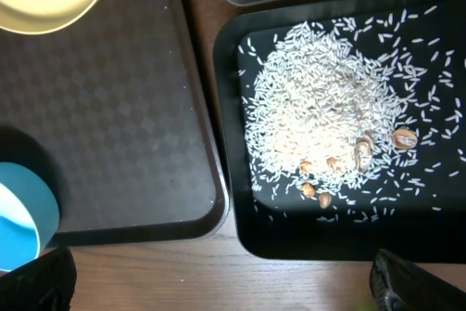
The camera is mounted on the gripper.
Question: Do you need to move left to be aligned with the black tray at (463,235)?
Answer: no

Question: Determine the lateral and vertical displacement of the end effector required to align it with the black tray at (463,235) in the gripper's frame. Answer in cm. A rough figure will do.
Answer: It's 20 cm right and 8 cm down.

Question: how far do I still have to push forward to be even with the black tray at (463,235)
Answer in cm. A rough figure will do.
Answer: 12 cm or so.

